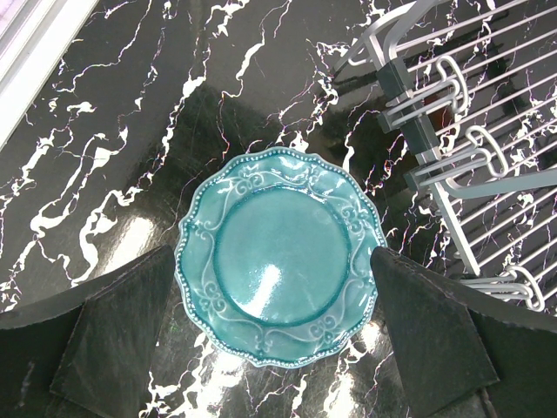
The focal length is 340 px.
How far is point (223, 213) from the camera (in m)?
0.321
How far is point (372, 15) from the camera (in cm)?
39.0
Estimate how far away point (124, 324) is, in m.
0.099
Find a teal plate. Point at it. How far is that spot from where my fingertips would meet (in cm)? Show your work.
Where the fingertips would meet: at (275, 256), depth: about 14.9 cm
Teal plate: at (281, 232), depth: about 33.9 cm
Forward = object depth - fingertip depth = 33.9 - 14.9 = 19.0 cm
Right of the fingertips: about 0.4 cm
Down from the fingertips: about 0.1 cm
Straight-line distance = sqrt(forward^2 + right^2 + down^2) = sqrt(19.0^2 + 0.4^2 + 0.1^2) = 19.0 cm
